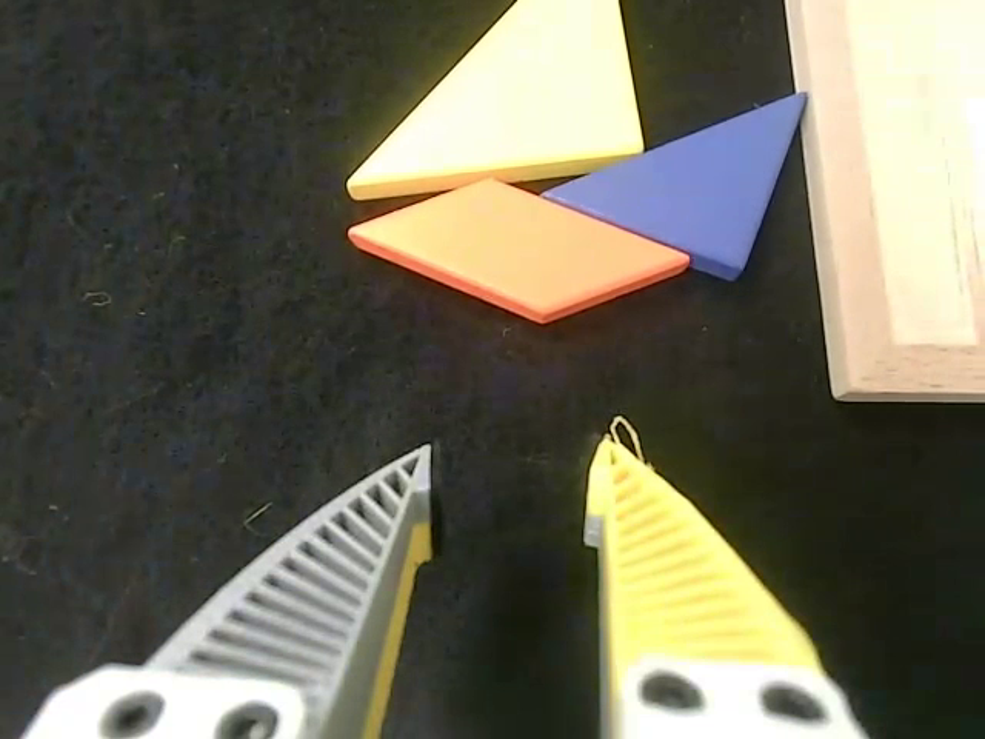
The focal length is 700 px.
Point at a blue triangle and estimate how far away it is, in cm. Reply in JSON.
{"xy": [701, 185], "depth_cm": 15.6}
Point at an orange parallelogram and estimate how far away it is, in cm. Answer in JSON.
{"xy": [516, 251], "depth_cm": 15.3}
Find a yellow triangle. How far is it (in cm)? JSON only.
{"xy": [524, 100], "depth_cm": 16.4}
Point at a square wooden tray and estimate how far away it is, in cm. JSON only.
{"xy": [873, 231], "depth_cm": 15.2}
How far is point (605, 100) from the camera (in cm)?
16.3
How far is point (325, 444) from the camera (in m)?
0.152
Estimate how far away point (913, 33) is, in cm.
16.5
